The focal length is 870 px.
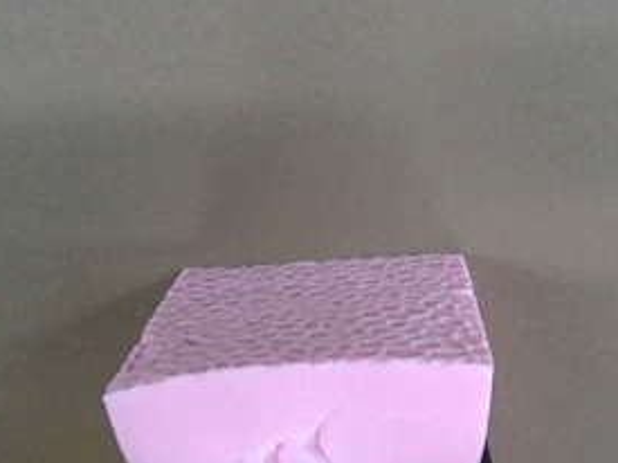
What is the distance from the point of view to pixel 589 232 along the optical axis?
0.18 m

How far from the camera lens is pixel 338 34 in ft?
0.58

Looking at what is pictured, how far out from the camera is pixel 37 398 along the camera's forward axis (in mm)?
203

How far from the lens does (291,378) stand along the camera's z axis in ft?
0.44

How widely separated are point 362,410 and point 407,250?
6.1 cm

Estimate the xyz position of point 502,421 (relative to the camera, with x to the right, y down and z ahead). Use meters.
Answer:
(0.044, 0.042, 0.197)

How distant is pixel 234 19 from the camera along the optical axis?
178mm

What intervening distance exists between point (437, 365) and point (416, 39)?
7.5 centimetres

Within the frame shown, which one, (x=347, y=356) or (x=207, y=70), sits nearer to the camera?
(x=347, y=356)

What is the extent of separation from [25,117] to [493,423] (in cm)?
12.2

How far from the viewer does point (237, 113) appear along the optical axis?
0.600ft

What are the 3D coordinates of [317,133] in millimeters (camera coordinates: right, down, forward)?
(2, -21, 183)

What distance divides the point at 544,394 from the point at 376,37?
0.287 ft

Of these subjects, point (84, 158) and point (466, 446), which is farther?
point (84, 158)

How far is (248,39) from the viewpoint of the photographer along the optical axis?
179mm

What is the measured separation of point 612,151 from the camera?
18.0 cm

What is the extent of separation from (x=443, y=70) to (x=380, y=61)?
13 millimetres

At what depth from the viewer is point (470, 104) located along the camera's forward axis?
179 millimetres

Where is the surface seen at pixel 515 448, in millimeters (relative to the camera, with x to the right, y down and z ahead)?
(47, 49, 198)

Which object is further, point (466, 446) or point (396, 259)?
point (396, 259)
